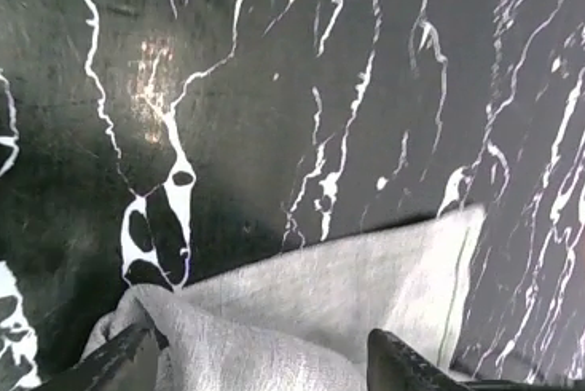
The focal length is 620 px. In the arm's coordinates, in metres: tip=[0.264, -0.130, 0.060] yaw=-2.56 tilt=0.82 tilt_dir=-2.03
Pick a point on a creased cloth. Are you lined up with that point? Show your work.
Creased cloth: at (262, 367)
Where the gripper would land if lowered vertically: (144, 259)
Gap right in the image ≈ 0.021 m
Gap up in the image ≈ -0.034 m
Image right, in the arm's axes = (cos(yaw), sin(yaw)) = (cos(-2.56), sin(-2.56)) = (-0.836, -0.549)
Image up, in the arm's axes = (-sin(yaw), cos(yaw)) = (0.549, -0.836)
Move = gap right × image right + gap up × image up = 0.021 × (-0.836, -0.549) + (-0.034) × (0.549, -0.836) = (-0.036, 0.017) m
Target = tip + move = (0.264, -0.130) + (-0.036, 0.017) = (0.228, -0.113) m
Distance to move = √((-0.036)² + 0.017²) = 0.040 m
Lined up (within 0.02 m)? 0.040 ≥ 0.02, so no
